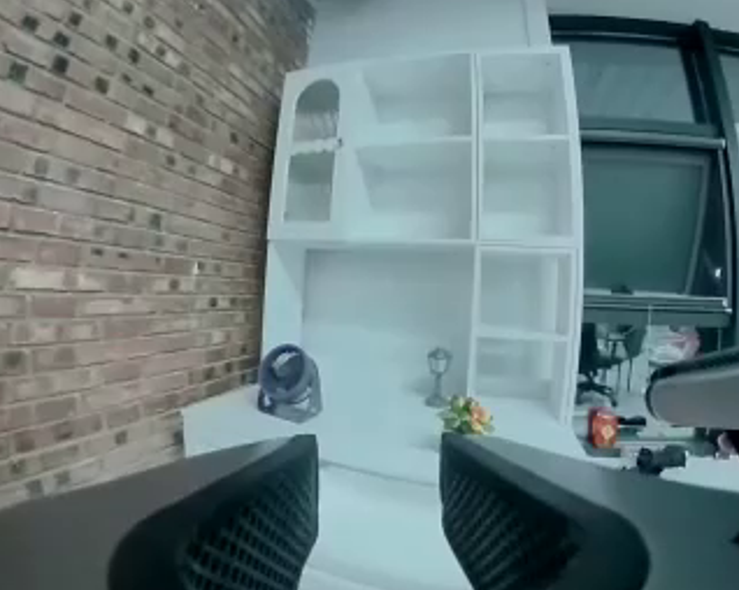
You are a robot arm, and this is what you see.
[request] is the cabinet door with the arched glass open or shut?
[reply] the arched glass door is shut.
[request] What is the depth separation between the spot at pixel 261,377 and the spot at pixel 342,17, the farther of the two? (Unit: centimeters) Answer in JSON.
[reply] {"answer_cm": 54.2}
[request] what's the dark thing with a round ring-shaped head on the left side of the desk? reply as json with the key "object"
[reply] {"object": "fan"}
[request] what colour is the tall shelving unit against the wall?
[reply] the shelving unit is white.
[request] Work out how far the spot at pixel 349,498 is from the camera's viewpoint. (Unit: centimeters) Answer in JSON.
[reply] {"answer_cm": 76.4}
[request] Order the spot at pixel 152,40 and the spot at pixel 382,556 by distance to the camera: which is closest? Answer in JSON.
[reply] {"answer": "spot at pixel 382,556"}
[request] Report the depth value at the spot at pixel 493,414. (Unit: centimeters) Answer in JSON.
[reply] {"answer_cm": 98.9}
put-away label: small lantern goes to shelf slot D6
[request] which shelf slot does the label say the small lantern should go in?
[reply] shelf slot D6
